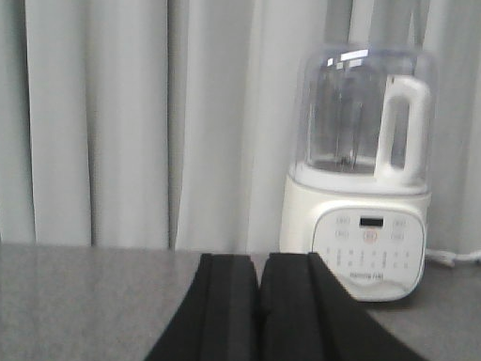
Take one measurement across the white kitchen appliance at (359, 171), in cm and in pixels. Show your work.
Actual span ≈ 19.9 cm
Edges: (290, 165), (427, 178)
Span in the image = √((427 − 290)² + (178 − 165)²) = 138 px
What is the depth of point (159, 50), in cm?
75.0
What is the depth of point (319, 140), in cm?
72.6
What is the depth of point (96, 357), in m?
0.52
